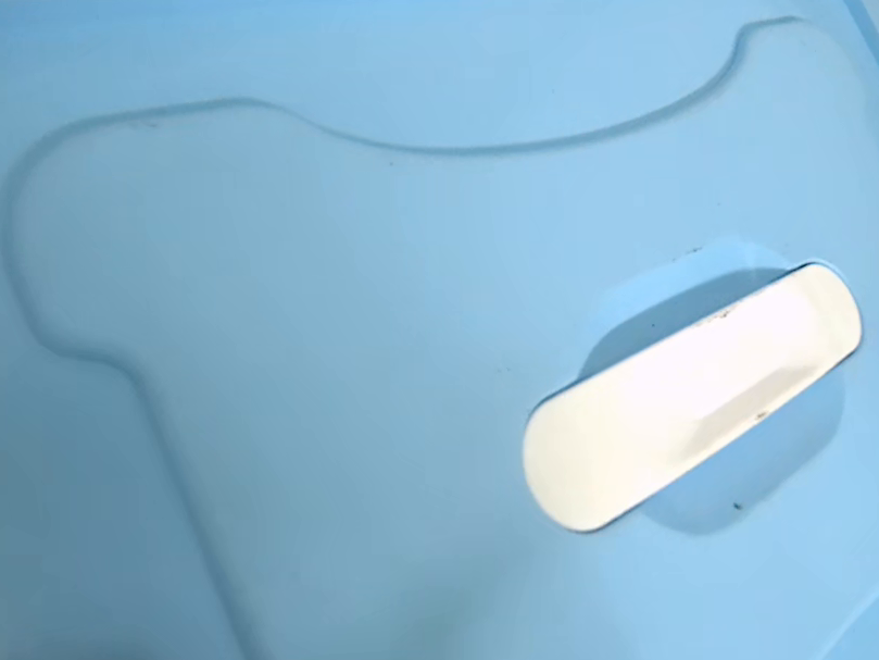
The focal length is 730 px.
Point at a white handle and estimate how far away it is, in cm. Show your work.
Position in the image: (693, 398)
Opposite edges: (659, 340), (724, 448)
Span in the image = √((724 - 659)² + (448 - 340)²) = 126 px
Actual span ≈ 2.6 cm
Depth = focal length · actual span / span in the image = 730 · 2.6 / 126 = 15.1 cm
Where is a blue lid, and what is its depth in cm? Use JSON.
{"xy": [277, 362], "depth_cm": 11.7}
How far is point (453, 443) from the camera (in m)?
0.128
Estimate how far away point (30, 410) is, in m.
0.099
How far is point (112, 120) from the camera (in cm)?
11.7
